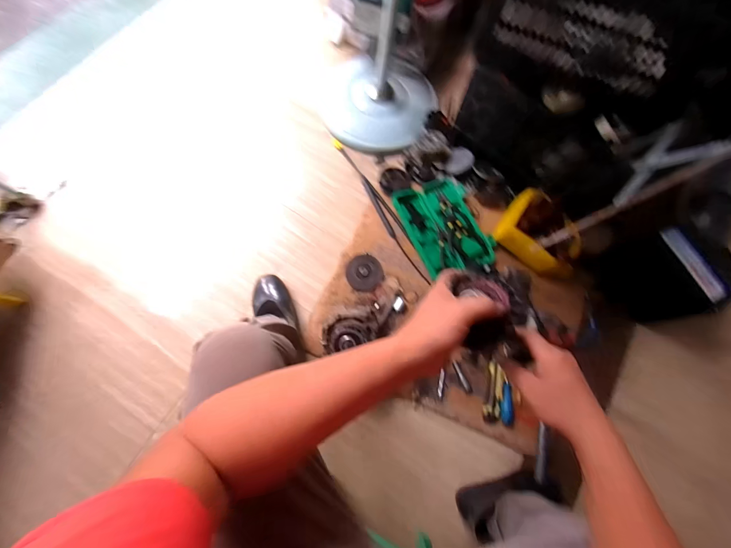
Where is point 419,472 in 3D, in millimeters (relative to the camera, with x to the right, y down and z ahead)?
(132, 486, 769)

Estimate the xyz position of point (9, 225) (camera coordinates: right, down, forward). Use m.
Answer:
(-1.005, -0.138, 0.887)

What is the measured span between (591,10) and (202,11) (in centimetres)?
143.5

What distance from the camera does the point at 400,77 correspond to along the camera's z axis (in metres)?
1.031

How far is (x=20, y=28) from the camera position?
135.8 cm

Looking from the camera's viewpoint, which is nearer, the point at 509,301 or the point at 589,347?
the point at 509,301

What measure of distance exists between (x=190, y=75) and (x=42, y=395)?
1.158 metres

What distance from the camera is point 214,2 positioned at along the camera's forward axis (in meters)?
1.320

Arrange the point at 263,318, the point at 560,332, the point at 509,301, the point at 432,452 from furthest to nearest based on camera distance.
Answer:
the point at 560,332, the point at 432,452, the point at 263,318, the point at 509,301

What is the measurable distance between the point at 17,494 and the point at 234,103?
123.0 cm

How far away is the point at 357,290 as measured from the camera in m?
0.885

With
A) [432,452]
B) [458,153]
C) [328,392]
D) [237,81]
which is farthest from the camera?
[237,81]

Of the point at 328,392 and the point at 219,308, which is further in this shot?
the point at 219,308

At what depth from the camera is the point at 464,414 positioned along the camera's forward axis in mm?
805

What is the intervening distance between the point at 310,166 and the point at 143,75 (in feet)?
2.496

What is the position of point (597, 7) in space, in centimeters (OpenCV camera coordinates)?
(47.5, -54.6, 64.5)

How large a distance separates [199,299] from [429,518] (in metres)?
0.787

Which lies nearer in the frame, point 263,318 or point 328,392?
point 328,392

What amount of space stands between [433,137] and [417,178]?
132mm

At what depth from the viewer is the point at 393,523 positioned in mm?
707

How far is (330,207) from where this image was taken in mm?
982

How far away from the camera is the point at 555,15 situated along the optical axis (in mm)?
680

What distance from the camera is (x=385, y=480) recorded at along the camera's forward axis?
74.8 cm
